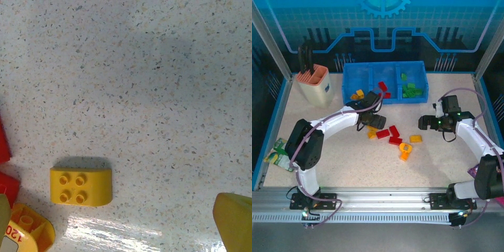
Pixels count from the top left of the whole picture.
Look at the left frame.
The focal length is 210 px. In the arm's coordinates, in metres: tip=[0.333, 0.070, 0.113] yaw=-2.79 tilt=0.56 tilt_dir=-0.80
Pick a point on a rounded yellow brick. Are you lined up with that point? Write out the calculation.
Rounded yellow brick: pixel (81, 186)
Going straight down, the gripper lands at: (137, 169)
Error right in the image ~ -0.049 m
Error up in the image ~ -0.014 m
Image right, in the arm's axes = (cos(yaw), sin(yaw)) = (cos(-2.79), sin(-2.79)) = (-0.939, -0.344)
Image up, in the arm's axes = (-sin(yaw), cos(yaw)) = (0.344, -0.939)
Move = error right * image right + error up * image up = -0.049 * (-0.939, -0.344) + (-0.014) * (0.344, -0.939) = (0.041, 0.030) m
Target = tip + move = (0.333, 0.070) + (0.041, 0.030) = (0.374, 0.100) m
Distance to move = sqrt(0.041**2 + 0.030**2) = 0.051 m
Lined up (within 0.02 m)? 0.051 >= 0.02, so no
